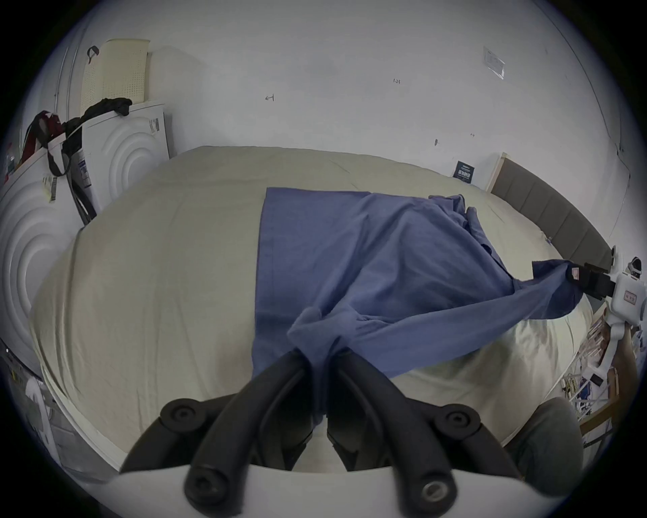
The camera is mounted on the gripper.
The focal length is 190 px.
Now determine: the spot at (171, 341) or the spot at (409, 247), which is farther from the camera?
spot at (409, 247)
which one is more distant the spot at (291, 373) or the spot at (190, 191)
spot at (190, 191)
The spot at (322, 260): less than 13 cm from camera? Answer yes or no.
no
If I'm looking through this camera, how far away is the spot at (369, 231), in centimetres? Just the number.
31.1
Distance, the spot at (307, 292) to the spot at (322, 260), in centimetres? Just the number.
5.6
How much distance separates the camera from the spot at (307, 292), in centimetres? Just the number.
22.2
If you stretched a string from the spot at (171, 341) straight to the spot at (190, 191), how long would it be, in centimetres? Just the number.
39.2
